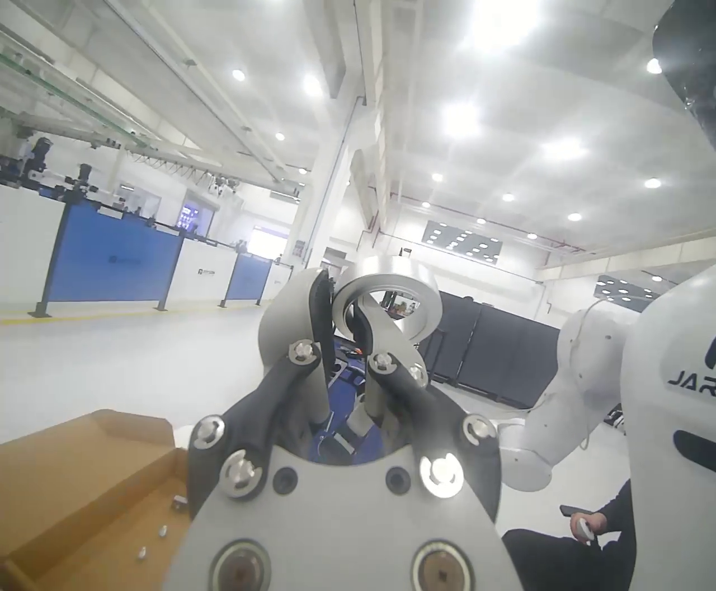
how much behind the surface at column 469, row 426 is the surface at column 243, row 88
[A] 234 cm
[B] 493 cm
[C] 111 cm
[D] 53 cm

B

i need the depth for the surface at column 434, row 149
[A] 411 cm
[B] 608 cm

B

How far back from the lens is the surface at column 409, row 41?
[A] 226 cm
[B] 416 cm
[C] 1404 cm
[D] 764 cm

B

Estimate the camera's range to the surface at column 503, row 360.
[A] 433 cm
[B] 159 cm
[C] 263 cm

A

